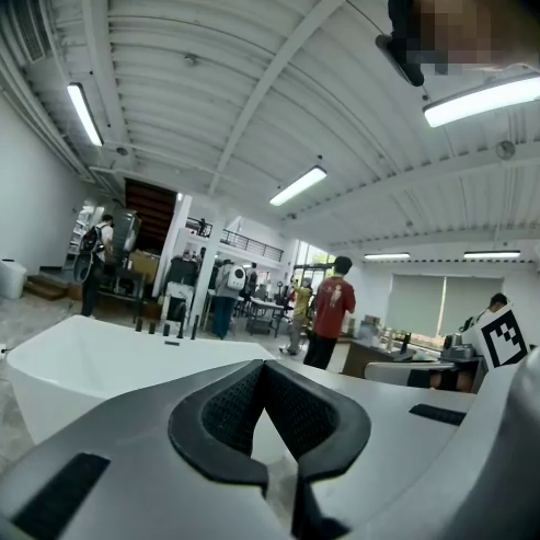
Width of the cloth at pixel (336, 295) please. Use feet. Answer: 1.3 ft
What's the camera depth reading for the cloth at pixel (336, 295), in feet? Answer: 5.2 ft
